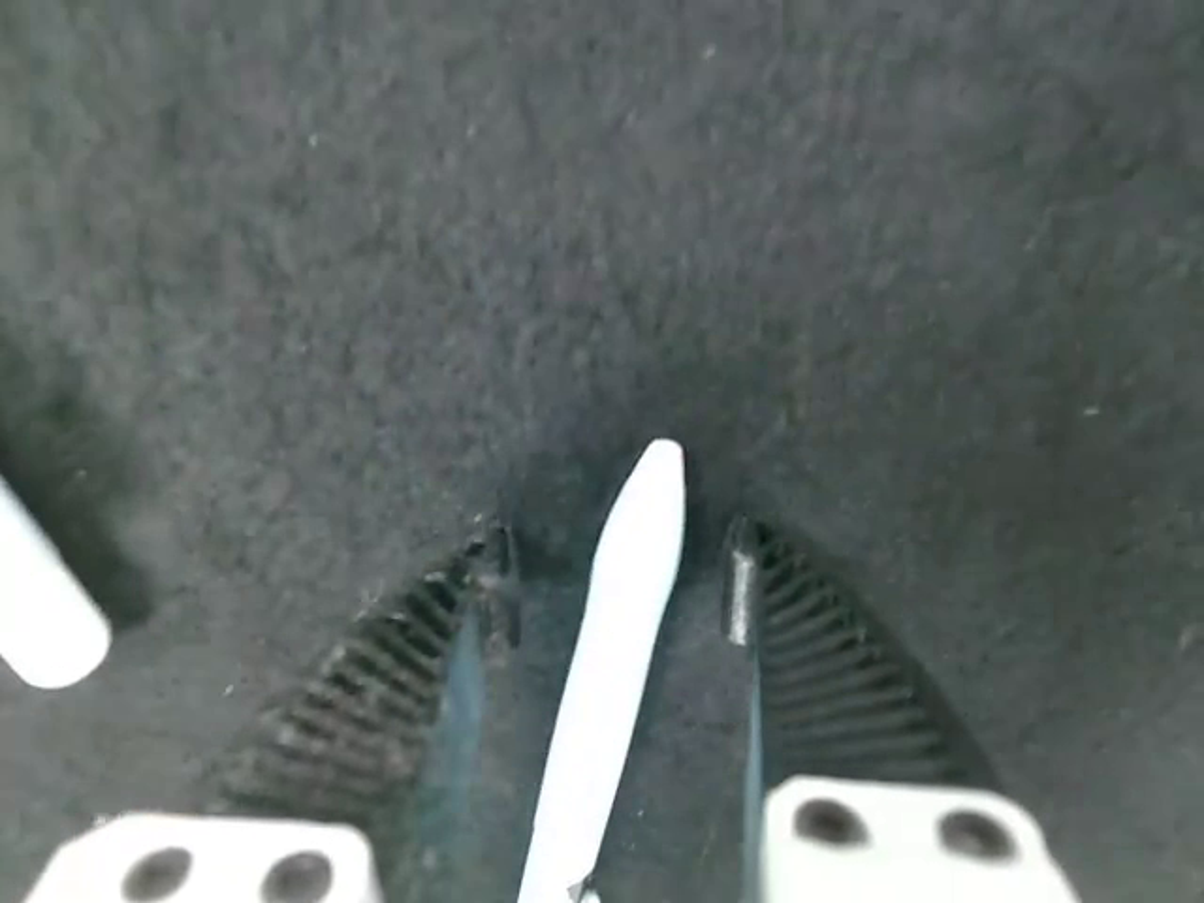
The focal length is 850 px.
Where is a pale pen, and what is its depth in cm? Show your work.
Pixel: (602, 697)
Edges: (571, 665), (645, 682)
Apparent size = sqrt((645 - 571)^2 + (682 - 665)^2) = 76 px
True size ≈ 1.1 cm
Distance from the camera = focal length * true size / apparent size = 850 * 1.1 / 76 = 12.3 cm
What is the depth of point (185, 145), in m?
0.100
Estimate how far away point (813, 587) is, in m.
0.109
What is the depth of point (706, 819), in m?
0.143
